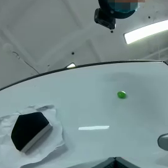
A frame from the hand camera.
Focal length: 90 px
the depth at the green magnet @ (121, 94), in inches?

11.8 in or so.

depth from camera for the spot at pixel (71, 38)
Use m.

2.235 m or so.

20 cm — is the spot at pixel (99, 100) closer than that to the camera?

no

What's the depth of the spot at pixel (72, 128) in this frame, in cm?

24.2 cm or so.

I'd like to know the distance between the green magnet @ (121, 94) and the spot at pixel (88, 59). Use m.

Estimated: 2.322 m.

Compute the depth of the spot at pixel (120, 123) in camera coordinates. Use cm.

I'd estimate 22.6 cm.

